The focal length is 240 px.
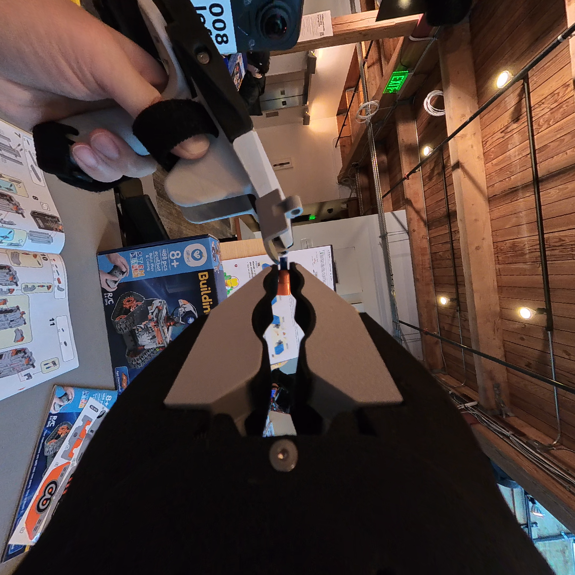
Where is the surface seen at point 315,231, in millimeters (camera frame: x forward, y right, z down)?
(4816, 553, -1127)

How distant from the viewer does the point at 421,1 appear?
251.5 cm

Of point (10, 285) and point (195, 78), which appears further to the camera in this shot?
point (10, 285)

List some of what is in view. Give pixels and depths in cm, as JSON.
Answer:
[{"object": "open instruction booklet", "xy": [28, 311], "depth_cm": 32.9}, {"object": "blue pin", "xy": [283, 260], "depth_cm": 14.1}, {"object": "grey table", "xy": [18, 435], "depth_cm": 30.1}, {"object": "blue robot kit box", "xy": [155, 298], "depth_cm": 45.4}]

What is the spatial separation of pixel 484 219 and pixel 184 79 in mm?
3619

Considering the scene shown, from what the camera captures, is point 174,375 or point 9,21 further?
point 9,21

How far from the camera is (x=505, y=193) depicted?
8.505ft

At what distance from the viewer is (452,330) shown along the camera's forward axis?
3.763m

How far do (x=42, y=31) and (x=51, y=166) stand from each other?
0.211 feet

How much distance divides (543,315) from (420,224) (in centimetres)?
219.1

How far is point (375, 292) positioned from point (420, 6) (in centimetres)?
381.5

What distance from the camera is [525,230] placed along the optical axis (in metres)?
2.414

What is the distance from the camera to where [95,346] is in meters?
0.432

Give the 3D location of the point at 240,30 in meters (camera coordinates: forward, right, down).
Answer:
(0.168, -0.032, -0.179)

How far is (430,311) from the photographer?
412.6 centimetres

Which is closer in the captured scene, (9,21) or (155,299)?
(9,21)

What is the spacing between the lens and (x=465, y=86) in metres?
2.758

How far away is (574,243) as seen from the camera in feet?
6.624
